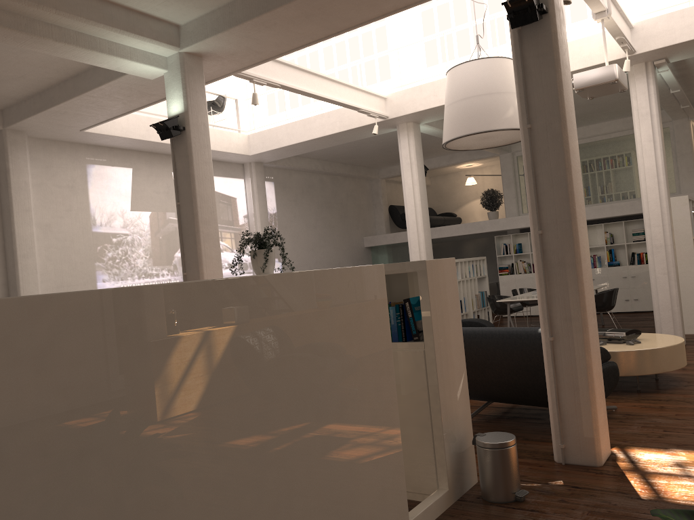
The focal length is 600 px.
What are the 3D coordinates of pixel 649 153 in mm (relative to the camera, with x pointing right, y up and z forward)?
(5271, 1859, 10468)

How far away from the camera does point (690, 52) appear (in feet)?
33.3

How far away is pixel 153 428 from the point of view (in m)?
2.53

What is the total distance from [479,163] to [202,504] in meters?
20.6

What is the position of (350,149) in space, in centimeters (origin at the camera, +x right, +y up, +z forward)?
(9, 315, 1721)

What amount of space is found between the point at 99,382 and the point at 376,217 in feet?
62.7

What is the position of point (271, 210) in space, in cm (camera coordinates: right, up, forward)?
(-211, 137, 1681)

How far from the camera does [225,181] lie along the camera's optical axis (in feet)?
50.7

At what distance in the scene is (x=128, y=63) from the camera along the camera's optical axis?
7.69m

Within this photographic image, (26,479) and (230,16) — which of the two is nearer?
(26,479)

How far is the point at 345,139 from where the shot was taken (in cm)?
1423

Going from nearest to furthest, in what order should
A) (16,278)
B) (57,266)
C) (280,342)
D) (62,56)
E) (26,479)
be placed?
(26,479), (280,342), (62,56), (16,278), (57,266)

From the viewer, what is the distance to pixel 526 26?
17.5ft

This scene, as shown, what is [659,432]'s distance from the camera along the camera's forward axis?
5932 millimetres

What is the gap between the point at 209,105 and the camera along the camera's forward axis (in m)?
14.3

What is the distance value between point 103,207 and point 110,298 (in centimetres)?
1099

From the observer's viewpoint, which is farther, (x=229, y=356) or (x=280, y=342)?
(x=280, y=342)

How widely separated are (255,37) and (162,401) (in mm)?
6235

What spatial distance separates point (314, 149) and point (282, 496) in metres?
12.6

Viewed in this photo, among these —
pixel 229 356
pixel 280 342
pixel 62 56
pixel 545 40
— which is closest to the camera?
pixel 229 356

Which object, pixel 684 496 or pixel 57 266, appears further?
pixel 57 266

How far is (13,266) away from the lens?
35.0 feet

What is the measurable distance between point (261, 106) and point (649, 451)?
13180 millimetres
